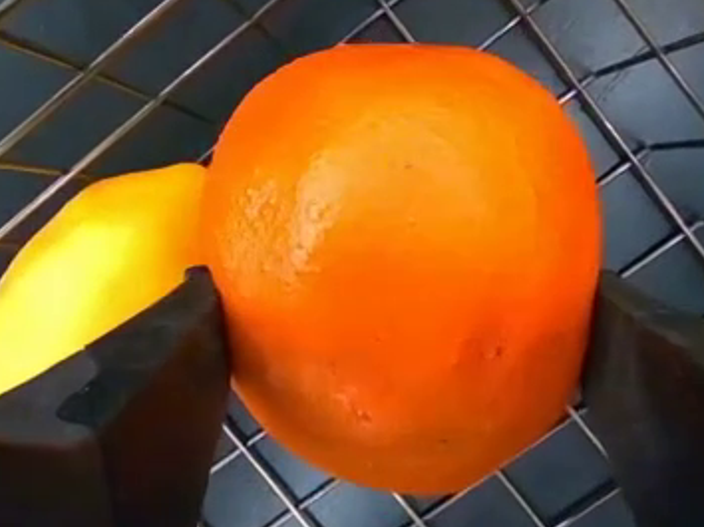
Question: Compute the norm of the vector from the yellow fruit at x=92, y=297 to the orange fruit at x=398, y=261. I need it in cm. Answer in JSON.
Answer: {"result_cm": 8.2}

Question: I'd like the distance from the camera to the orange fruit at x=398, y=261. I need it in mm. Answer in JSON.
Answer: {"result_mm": 83}

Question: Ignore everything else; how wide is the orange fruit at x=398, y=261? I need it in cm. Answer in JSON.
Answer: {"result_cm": 5.6}

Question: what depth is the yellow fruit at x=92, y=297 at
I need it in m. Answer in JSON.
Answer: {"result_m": 0.137}

